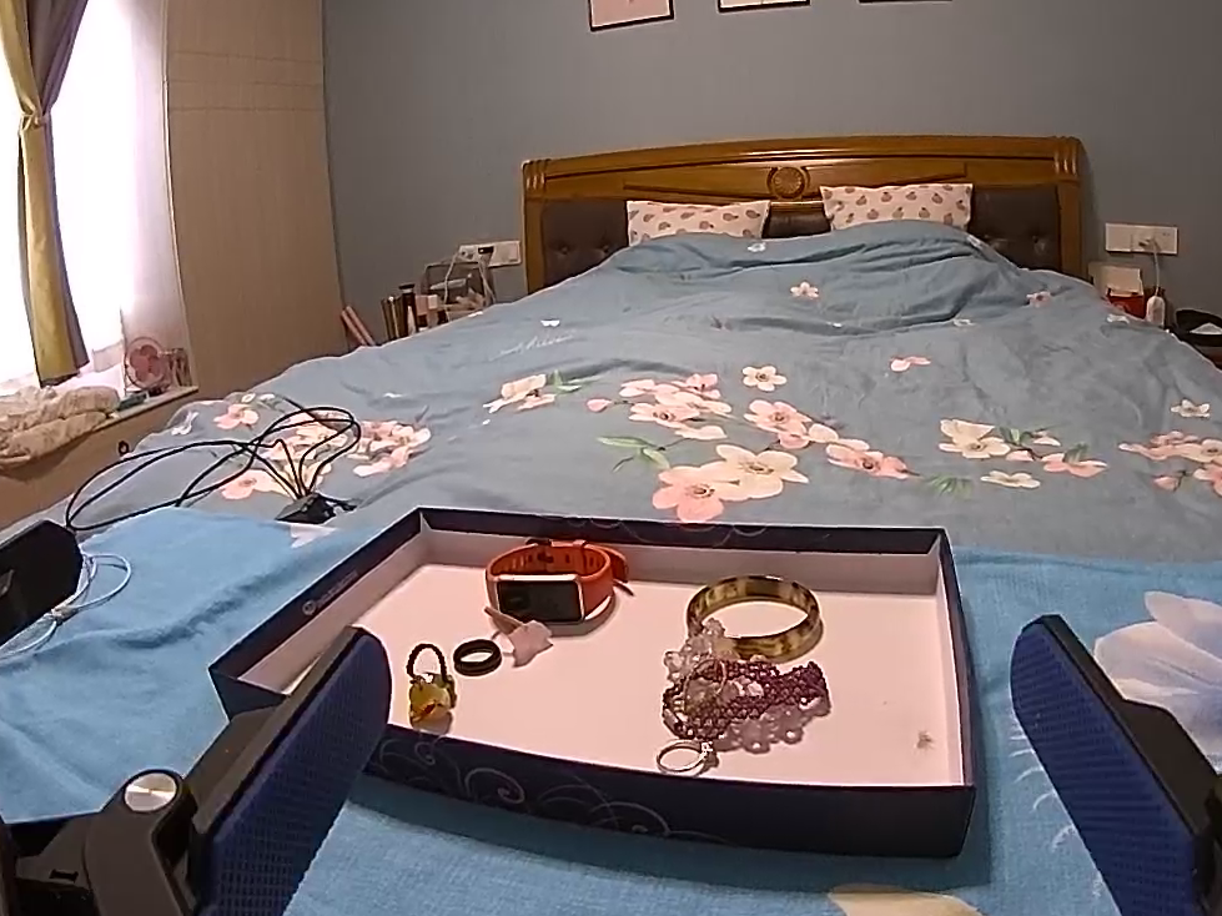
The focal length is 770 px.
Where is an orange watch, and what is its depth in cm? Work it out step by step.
Pixel: (557, 583)
Opposite edges: (487, 583), (617, 583)
Apparent size = 617 - 487 = 130 px
Real size ≈ 6.4 cm
Depth = focal length · real size / apparent size = 770 · 6.4 / 130 = 37.9 cm
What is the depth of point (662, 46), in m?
2.307
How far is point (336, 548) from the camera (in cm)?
43.9
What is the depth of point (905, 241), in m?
1.943
